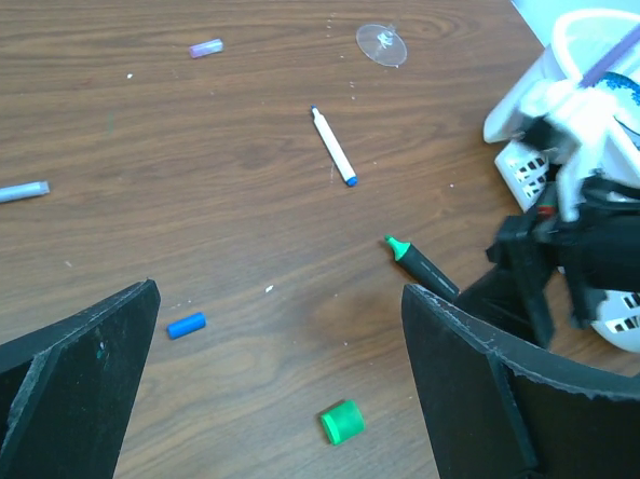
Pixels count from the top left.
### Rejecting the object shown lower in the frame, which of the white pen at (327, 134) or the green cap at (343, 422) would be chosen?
The white pen.

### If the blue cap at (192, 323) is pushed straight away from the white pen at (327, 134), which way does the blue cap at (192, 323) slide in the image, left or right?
Left.

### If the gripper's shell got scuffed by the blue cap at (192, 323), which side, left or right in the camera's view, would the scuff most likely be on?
Left.

